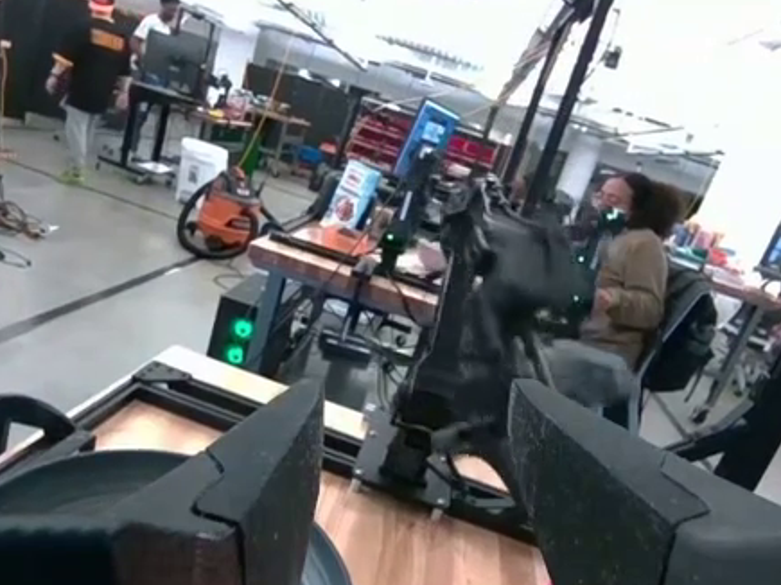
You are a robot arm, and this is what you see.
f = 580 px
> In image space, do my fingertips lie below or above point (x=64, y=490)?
above
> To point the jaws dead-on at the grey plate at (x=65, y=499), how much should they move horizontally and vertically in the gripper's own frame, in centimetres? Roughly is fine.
18 centimeters to the left, 16 centimeters down
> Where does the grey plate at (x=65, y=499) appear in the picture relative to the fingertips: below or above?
below
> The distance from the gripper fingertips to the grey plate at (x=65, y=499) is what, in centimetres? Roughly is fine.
~30 centimeters
